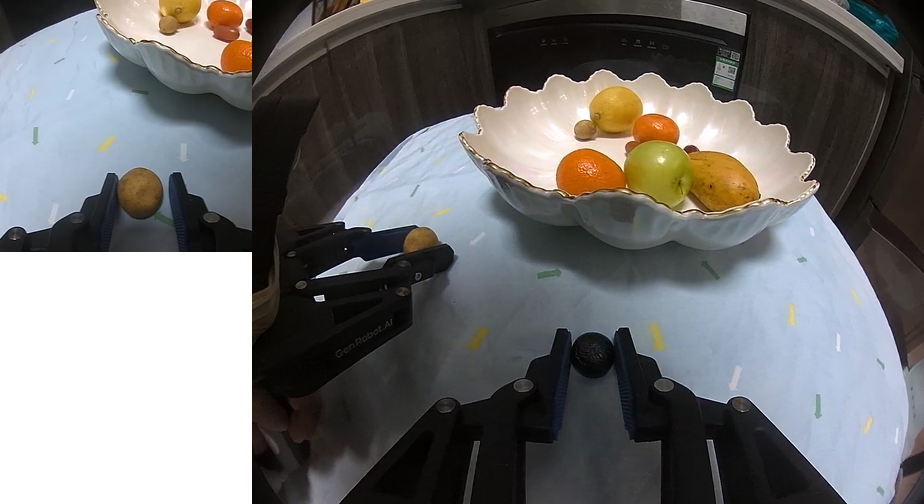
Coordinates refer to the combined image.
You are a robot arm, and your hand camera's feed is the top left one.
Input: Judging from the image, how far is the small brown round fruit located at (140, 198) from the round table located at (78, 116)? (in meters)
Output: My estimate is 0.093 m.
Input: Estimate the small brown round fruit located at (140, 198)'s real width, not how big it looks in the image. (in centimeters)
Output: Roughly 2.5 cm.
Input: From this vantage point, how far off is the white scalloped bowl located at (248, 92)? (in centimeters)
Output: Looks like 10.2 cm.
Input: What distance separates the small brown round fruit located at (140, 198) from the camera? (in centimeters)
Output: The depth is 10.2 cm.
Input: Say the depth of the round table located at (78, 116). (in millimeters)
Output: It's roughly 166 mm from the lens.
